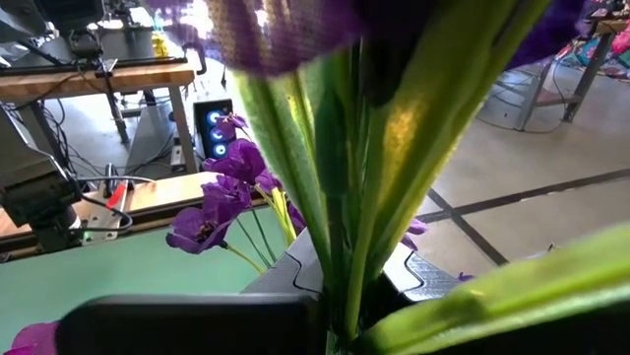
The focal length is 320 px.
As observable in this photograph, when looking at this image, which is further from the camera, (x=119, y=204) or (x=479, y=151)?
(x=479, y=151)

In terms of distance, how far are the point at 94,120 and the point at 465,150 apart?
2.880m

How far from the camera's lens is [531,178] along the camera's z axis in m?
2.162

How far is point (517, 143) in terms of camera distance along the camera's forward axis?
257.0 centimetres

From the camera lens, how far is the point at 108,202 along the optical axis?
585 millimetres

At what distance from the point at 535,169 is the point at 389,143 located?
2.701m

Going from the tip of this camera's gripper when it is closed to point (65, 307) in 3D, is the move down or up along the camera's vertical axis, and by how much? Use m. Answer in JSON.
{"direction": "down", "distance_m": 0.166}

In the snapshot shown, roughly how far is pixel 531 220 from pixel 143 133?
253.7 cm

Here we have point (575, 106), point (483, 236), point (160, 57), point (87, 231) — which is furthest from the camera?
point (575, 106)

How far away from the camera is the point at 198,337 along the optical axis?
0.112 feet

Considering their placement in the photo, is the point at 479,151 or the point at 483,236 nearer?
the point at 483,236

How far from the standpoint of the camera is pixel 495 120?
2.888m

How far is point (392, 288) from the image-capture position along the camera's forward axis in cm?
6.2

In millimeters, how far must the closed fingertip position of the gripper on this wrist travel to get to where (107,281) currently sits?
504

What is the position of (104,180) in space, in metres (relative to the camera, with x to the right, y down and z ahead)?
(-0.411, 0.013, 0.625)

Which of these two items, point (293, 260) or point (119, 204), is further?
point (119, 204)

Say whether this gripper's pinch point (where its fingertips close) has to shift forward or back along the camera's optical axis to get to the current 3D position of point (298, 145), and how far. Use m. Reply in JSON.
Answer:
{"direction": "back", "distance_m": 0.040}

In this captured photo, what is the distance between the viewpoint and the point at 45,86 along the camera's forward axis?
4.080 feet

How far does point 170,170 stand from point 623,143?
3416 mm

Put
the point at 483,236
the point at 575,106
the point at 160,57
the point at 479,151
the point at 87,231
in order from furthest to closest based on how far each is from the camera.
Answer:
the point at 575,106 → the point at 479,151 → the point at 483,236 → the point at 160,57 → the point at 87,231

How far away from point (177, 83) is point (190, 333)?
152.9cm

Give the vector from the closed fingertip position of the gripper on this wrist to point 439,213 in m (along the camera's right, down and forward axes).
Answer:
(0.730, 0.213, 1.774)

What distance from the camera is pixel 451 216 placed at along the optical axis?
6.096ft

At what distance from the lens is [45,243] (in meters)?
0.497

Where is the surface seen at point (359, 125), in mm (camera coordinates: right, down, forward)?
(9, -10, 64)

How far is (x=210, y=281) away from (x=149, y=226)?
0.178 m

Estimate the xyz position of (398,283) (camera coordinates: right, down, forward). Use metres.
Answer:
(0.016, 0.021, 0.062)
